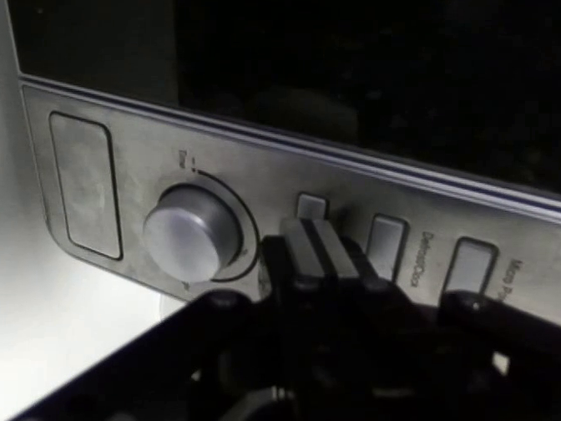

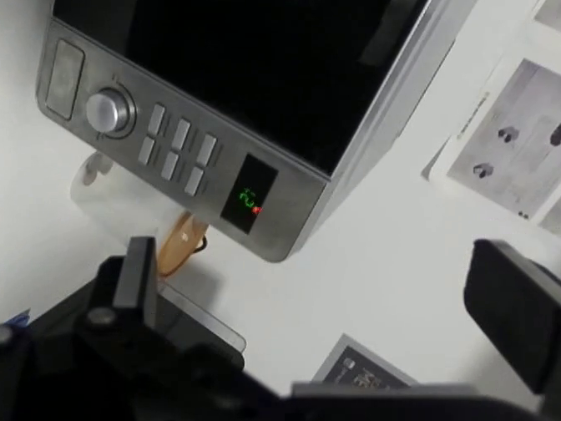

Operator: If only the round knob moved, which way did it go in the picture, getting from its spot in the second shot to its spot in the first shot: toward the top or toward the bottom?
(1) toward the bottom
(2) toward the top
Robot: (1)
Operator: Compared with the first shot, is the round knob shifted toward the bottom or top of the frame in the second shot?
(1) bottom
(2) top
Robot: (2)
